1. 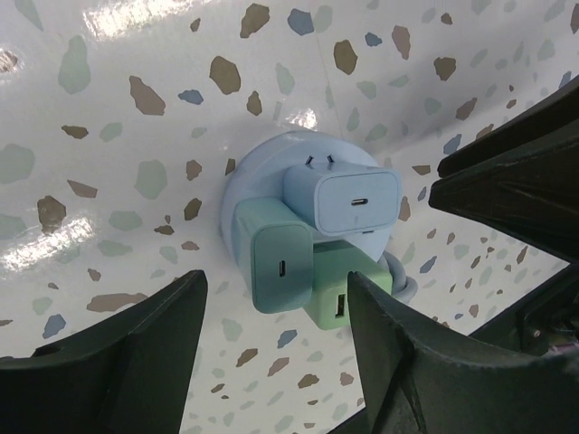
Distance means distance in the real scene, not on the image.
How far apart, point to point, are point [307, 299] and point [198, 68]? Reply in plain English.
It's about 124 millimeters.

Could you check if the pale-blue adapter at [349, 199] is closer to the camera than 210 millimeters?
yes

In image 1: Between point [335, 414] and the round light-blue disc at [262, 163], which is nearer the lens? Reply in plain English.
Closer: the round light-blue disc at [262, 163]

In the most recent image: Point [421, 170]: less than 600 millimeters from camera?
yes

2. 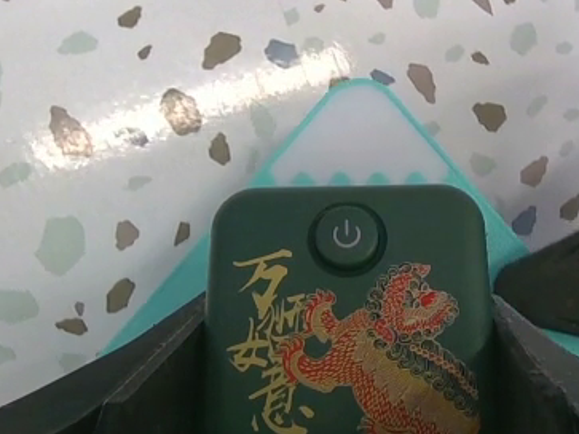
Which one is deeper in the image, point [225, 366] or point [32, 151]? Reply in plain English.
Probably point [32, 151].

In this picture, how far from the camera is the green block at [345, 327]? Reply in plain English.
Around 114 millimeters.

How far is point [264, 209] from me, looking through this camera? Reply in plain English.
124 millimeters from the camera.

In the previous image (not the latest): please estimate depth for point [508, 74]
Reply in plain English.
258 millimeters or so.

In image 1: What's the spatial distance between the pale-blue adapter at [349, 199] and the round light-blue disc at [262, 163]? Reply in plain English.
Roughly 51 millimeters in a straight line.

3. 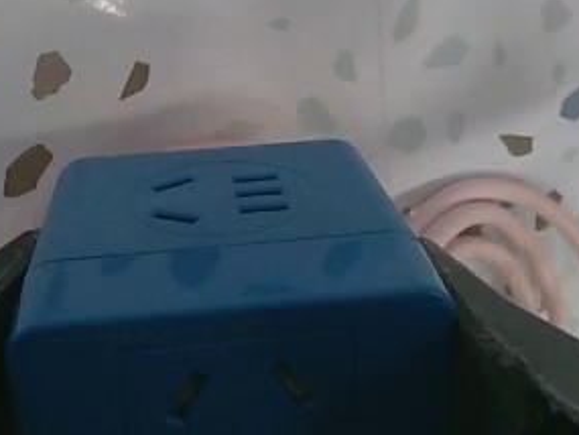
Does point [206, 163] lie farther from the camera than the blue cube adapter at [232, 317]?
yes

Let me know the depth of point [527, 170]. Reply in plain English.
Roughly 278 millimeters from the viewpoint.

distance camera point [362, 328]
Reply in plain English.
I'd estimate 104 millimeters.

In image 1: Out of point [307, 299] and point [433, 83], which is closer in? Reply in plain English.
Point [307, 299] is nearer the lens.

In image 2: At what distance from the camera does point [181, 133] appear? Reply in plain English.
The depth is 253 millimeters.

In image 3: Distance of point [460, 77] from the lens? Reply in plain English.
242 millimeters or so.

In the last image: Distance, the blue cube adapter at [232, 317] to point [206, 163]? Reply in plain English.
They're about 48 millimeters apart.

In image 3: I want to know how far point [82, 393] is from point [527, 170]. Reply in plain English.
Close to 211 millimeters.

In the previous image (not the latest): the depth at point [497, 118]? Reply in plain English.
I'd say 298 millimeters.

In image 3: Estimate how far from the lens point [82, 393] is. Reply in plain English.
The camera is 101 millimeters from point [82, 393].

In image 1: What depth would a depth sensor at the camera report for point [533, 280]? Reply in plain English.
383 millimeters.

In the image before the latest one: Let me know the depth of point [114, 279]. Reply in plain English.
I'd say 246 millimeters.

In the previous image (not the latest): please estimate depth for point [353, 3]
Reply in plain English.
275 millimeters, roughly.

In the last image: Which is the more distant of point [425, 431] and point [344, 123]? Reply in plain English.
Point [344, 123], I'd say.

